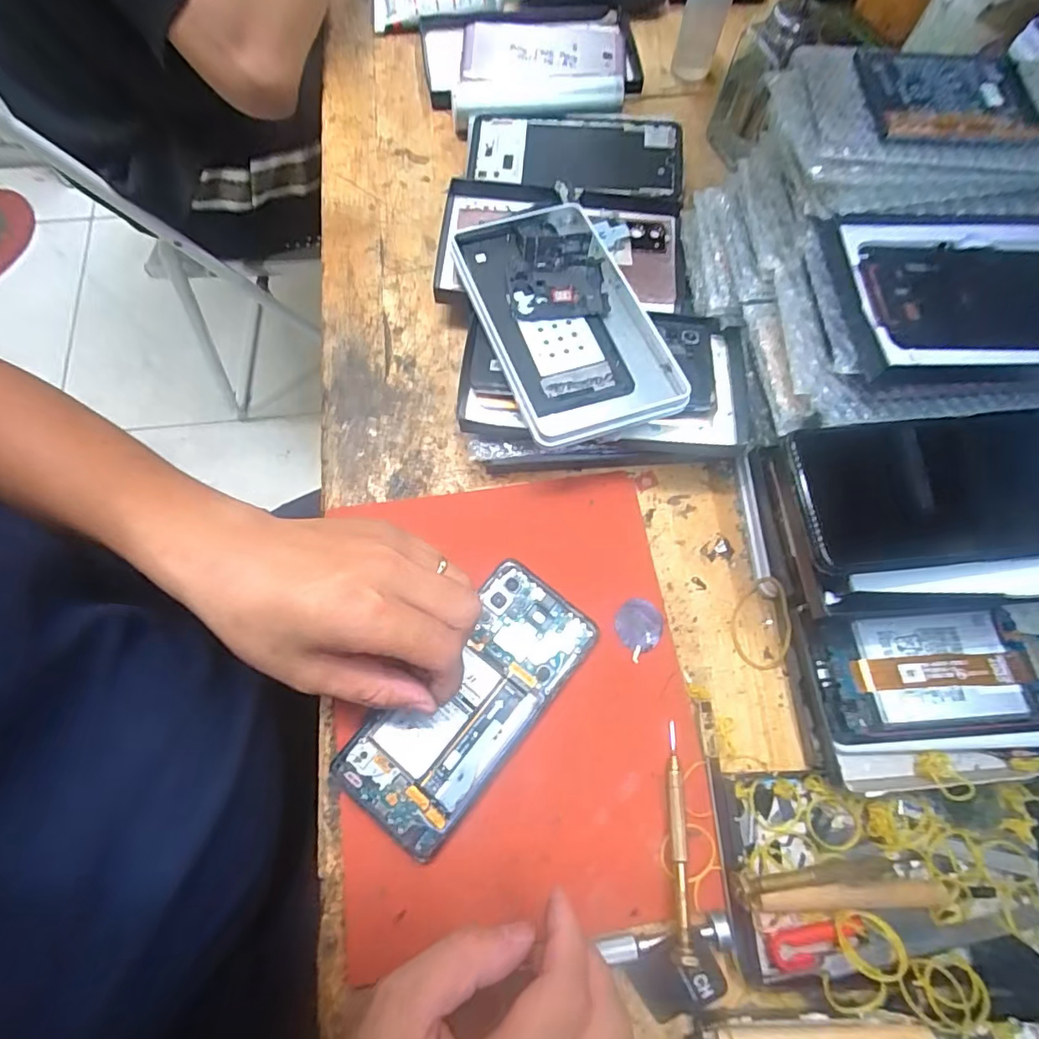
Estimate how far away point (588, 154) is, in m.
0.41
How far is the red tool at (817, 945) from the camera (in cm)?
27.2
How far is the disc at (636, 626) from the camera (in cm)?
32.8
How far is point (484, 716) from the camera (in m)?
0.30
